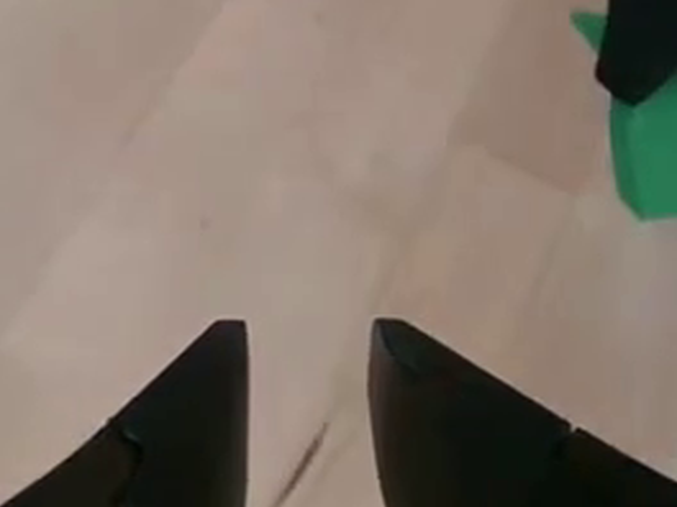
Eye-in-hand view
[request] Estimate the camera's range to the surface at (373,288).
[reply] 10.7 inches
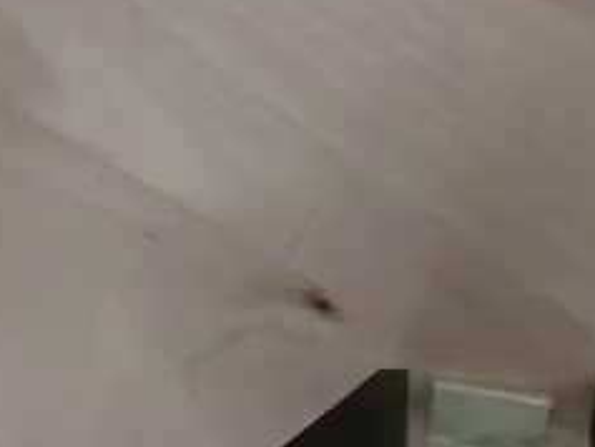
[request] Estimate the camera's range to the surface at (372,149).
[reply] 4.2 inches
